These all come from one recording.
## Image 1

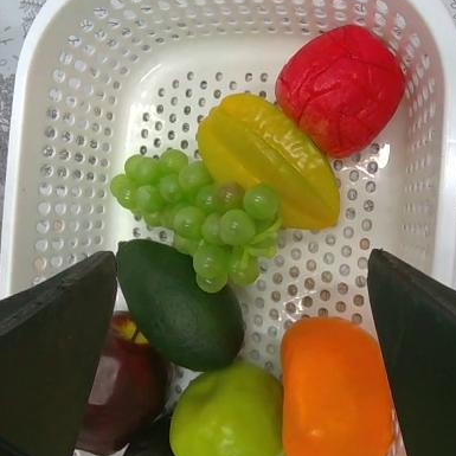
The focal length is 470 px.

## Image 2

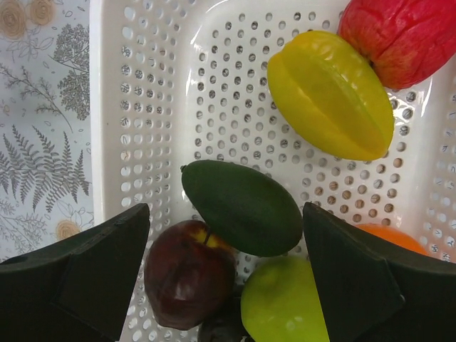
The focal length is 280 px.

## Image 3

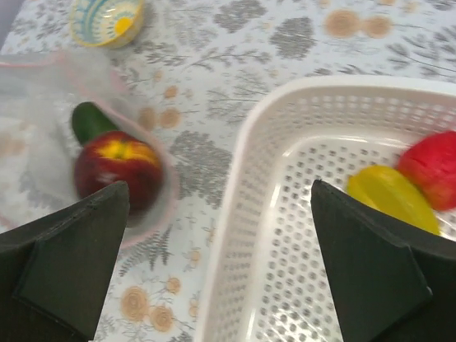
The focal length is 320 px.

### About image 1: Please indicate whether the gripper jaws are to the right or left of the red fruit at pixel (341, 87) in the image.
left

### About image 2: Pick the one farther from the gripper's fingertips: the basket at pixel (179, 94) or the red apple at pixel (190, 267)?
the basket

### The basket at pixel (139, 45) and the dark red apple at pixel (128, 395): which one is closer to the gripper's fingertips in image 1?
the dark red apple

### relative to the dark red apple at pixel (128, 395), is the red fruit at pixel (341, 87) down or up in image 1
up

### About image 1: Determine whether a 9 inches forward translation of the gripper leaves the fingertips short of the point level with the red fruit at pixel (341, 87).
no

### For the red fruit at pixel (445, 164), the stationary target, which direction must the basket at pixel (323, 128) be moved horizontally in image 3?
right

